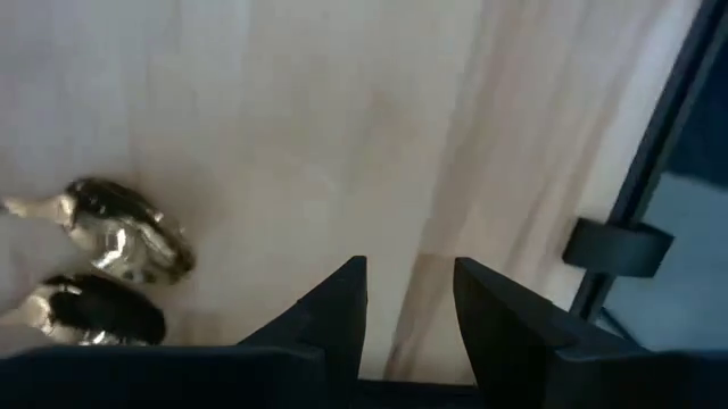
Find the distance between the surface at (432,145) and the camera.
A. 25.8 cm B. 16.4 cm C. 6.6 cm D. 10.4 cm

B. 16.4 cm

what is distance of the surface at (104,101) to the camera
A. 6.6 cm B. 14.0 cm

B. 14.0 cm

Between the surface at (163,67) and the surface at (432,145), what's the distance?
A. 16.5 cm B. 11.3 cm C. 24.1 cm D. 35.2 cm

B. 11.3 cm

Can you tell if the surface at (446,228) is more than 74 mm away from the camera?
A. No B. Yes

B. Yes

